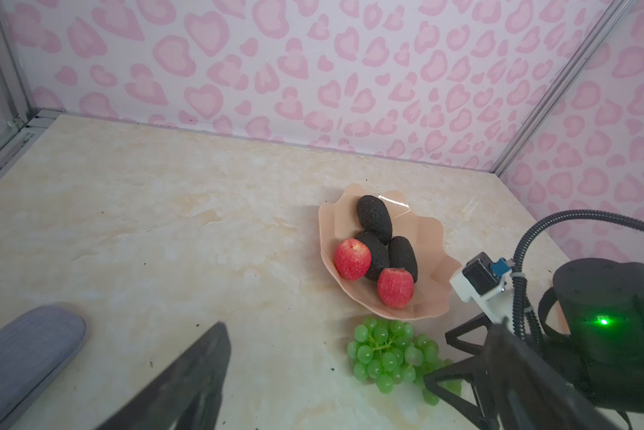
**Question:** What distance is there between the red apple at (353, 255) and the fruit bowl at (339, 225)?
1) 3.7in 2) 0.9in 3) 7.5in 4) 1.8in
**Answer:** 1) 3.7in

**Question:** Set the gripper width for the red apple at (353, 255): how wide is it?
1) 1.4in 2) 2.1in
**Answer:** 2) 2.1in

